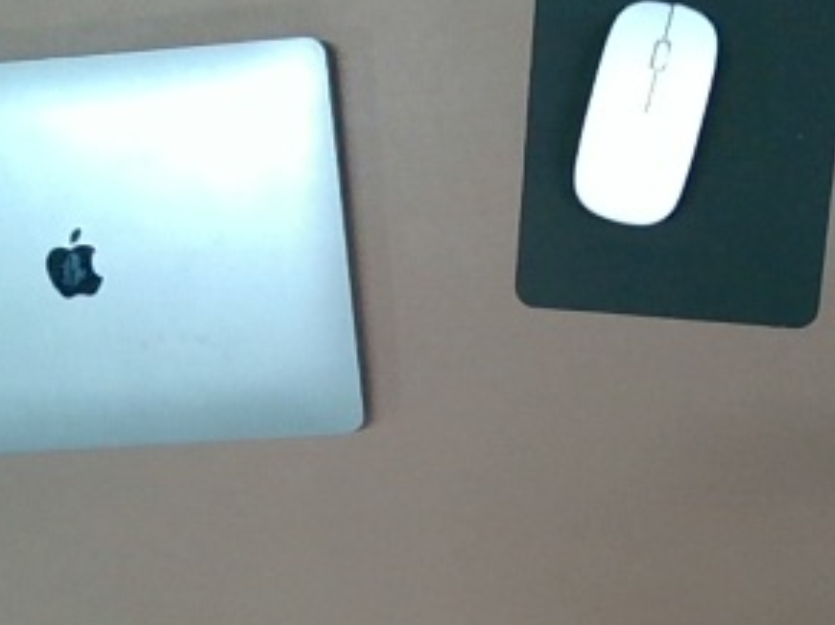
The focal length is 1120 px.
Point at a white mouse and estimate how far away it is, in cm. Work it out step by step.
Pixel: (652, 87)
Opposite edges: (619, 219), (673, 4)
Size in the image = √((673 − 619)² + (219 − 4)²) = 222 px
Physical size ≈ 11.2 cm
Distance from the camera = focal length × physical size ÷ size in the image = 1120 × 11.2 ÷ 222 = 56.5 cm
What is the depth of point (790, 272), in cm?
60.3
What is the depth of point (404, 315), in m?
0.614
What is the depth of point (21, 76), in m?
0.594
